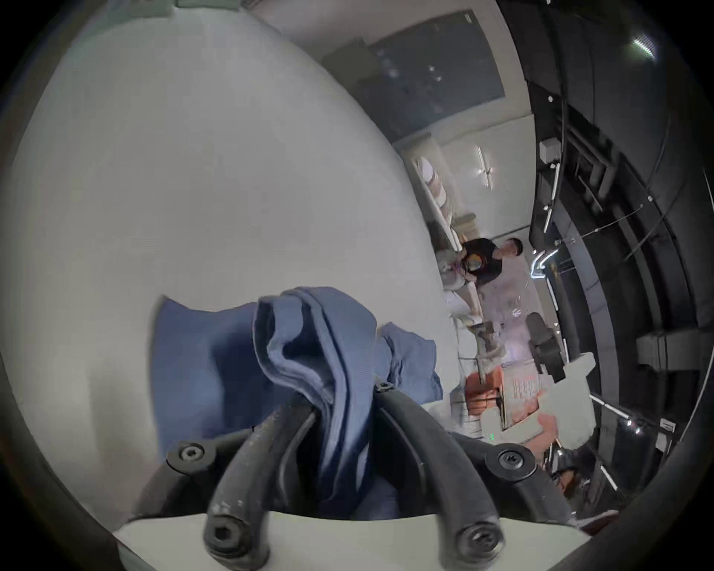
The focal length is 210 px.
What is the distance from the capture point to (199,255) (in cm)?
14.1

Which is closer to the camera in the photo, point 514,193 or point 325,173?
point 325,173

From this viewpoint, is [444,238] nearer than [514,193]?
Yes

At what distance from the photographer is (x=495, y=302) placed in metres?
6.238

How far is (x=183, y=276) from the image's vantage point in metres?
0.125

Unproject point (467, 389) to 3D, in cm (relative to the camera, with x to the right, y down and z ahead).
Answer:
(188.9, 178.9, 304.9)

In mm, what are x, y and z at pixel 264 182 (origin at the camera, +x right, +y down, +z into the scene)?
(-114, -126, 224)

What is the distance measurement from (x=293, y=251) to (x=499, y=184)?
182.90 inches

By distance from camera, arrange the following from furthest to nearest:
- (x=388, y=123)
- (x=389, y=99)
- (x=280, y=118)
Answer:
(x=388, y=123), (x=389, y=99), (x=280, y=118)

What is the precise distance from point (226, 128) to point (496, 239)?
6437 millimetres

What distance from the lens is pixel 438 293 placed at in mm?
852

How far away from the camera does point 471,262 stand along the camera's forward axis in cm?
186.8

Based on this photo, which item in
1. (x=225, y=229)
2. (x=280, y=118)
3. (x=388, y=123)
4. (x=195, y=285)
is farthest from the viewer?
(x=388, y=123)

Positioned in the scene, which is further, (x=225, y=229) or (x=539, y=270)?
(x=539, y=270)

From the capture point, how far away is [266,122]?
25.3 cm

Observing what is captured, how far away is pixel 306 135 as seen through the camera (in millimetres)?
341

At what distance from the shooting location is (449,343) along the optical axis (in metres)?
0.808

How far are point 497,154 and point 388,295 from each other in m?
3.936

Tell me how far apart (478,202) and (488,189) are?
0.393 metres

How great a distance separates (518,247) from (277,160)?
7.183ft

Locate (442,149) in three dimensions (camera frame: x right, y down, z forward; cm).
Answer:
(133.3, -213.1, 269.7)

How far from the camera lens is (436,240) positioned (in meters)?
1.957

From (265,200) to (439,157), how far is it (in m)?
3.355
